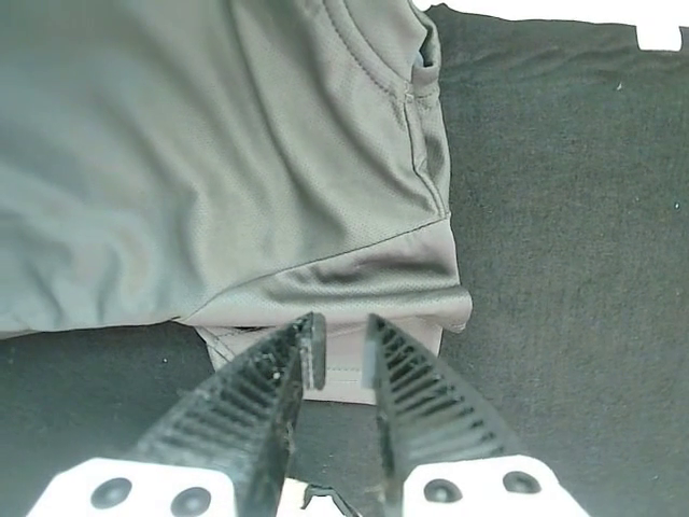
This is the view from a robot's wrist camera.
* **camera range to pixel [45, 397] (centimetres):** 24.7
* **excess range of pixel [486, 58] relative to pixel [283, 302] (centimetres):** 3.7
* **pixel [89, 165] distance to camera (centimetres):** 21.4
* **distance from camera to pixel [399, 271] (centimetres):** 19.4
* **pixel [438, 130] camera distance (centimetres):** 21.0
